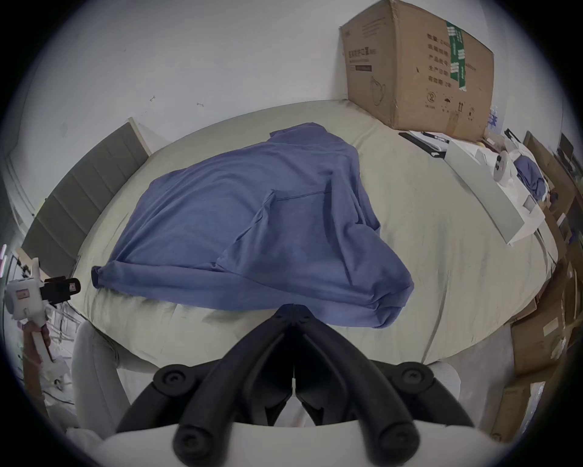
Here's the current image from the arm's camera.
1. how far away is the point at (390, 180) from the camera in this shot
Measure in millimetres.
281 millimetres
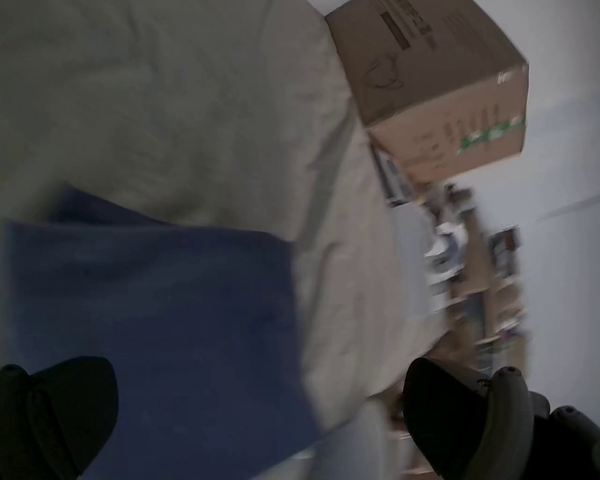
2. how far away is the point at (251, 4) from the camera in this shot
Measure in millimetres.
377 millimetres
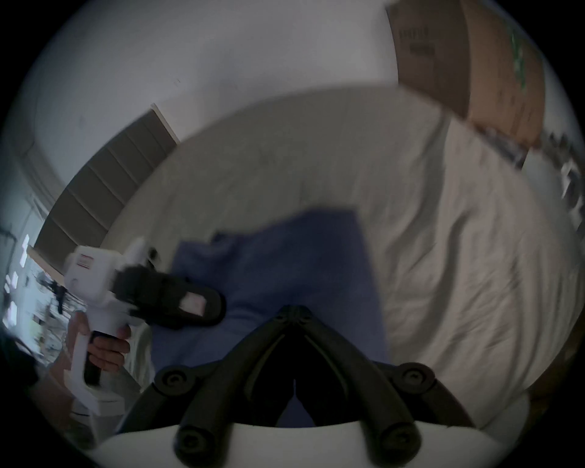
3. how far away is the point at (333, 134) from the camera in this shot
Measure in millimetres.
339 millimetres
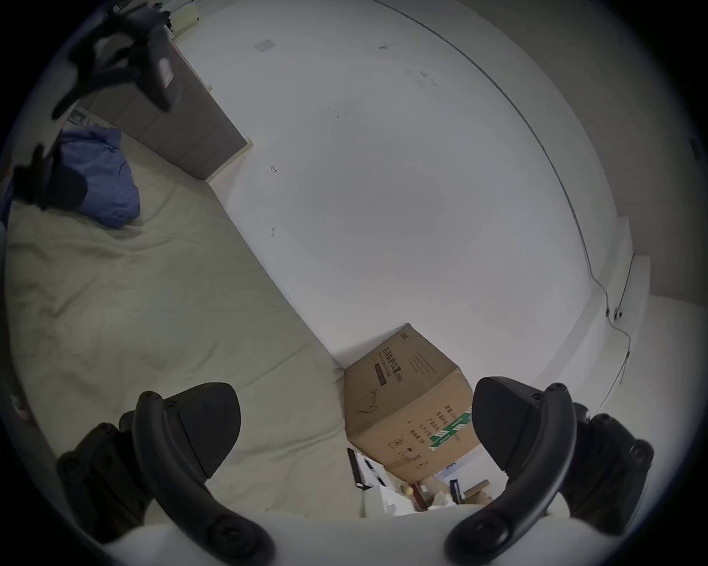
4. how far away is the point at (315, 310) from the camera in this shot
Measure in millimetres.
1189 millimetres
